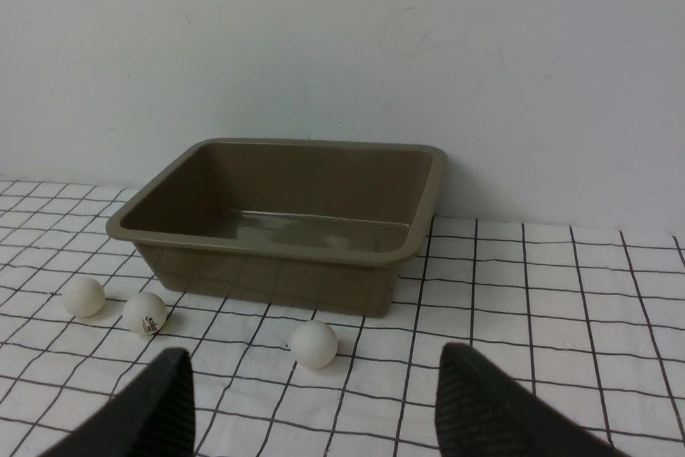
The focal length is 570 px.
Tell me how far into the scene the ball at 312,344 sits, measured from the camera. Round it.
47 cm
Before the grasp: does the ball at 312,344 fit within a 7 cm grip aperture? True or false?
true
